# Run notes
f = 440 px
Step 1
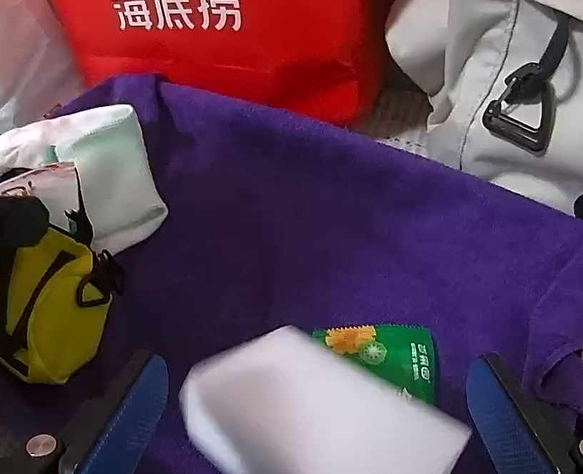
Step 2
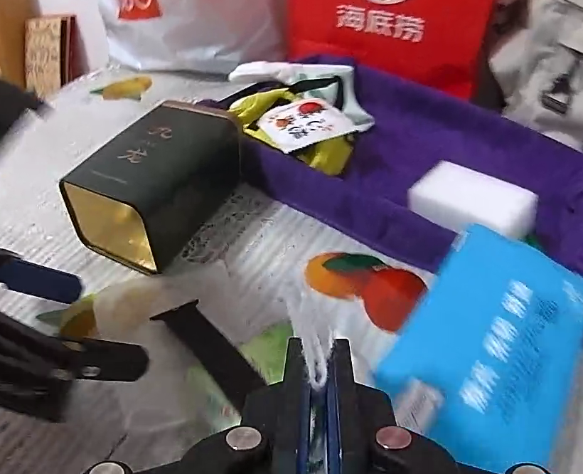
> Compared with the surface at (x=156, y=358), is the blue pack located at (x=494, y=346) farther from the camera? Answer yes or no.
no
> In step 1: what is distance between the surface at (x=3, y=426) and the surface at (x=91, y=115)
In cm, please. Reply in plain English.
I get 18.8 cm.
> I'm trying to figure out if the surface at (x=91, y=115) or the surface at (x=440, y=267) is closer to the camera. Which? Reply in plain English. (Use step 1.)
Looks like the surface at (x=440, y=267).
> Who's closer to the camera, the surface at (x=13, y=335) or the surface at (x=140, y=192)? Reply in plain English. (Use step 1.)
The surface at (x=13, y=335) sits closer.
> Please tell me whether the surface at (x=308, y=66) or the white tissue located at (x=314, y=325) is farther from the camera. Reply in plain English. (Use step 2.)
The farther one is the surface at (x=308, y=66).
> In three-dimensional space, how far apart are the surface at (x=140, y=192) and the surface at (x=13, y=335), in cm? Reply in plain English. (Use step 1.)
10.6 cm or so.
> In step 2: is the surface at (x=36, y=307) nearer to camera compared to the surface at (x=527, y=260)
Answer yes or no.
no
